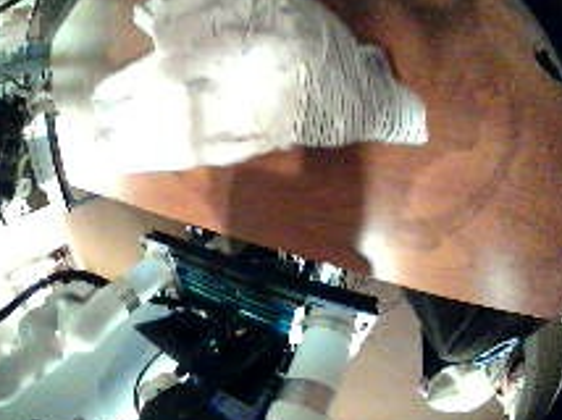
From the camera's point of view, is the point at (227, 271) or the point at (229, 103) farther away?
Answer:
point at (227, 271)
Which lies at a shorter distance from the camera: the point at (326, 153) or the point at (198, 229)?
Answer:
point at (326, 153)
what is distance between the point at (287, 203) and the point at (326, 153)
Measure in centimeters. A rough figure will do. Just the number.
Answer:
7
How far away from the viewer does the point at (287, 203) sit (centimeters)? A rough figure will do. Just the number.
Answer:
23
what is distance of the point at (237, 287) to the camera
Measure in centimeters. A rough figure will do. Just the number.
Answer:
40
